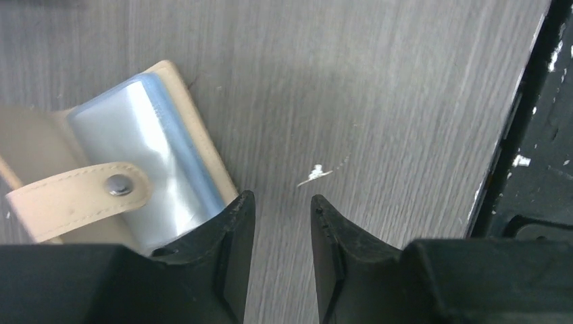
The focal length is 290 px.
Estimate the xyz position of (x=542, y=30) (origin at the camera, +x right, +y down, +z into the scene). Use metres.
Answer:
(0.135, -0.070, 0.152)

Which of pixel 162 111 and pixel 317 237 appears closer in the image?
pixel 317 237

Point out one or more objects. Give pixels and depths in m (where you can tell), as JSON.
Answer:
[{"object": "black rail", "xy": [533, 135], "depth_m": 0.163}, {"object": "card holder", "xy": [138, 158]}]

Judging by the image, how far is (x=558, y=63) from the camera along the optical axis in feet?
0.504

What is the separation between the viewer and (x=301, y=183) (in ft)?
0.607

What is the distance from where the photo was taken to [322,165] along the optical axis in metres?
0.181

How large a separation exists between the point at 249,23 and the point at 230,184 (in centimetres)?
9.7

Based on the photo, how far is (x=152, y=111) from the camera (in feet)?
0.541

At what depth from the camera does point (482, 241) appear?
0.113ft

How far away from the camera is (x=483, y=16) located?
0.153 metres

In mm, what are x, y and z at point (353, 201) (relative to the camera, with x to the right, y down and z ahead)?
(43, 24, 185)

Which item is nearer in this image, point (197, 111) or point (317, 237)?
point (317, 237)

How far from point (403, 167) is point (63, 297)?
0.572 ft

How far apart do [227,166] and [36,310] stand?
159 millimetres

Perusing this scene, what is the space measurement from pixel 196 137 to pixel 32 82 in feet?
0.376

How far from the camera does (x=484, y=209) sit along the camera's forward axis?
178 millimetres

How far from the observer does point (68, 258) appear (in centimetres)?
3.3

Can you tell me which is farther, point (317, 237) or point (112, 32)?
point (112, 32)
